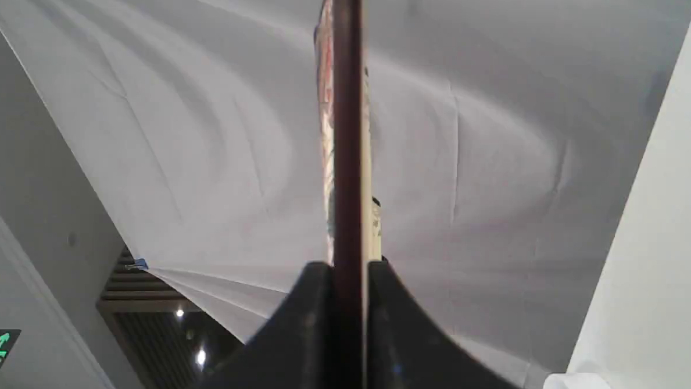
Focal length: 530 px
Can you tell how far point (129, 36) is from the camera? 1.15m
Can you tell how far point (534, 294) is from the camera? 1.76m
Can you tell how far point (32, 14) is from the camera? 1.12m
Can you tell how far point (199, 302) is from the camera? 1.89m
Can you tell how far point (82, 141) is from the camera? 1.39m
